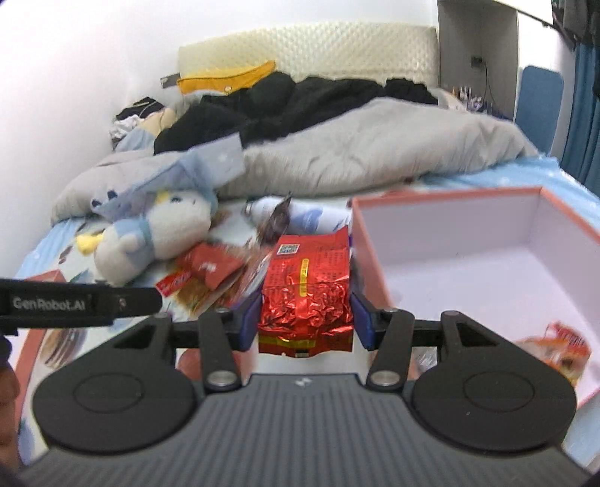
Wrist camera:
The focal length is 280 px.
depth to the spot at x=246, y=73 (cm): 149.6
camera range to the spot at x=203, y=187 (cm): 48.4
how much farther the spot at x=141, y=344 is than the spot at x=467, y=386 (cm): 2.4
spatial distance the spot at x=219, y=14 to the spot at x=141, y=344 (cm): 211.2
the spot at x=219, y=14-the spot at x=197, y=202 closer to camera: spot at x=197, y=202
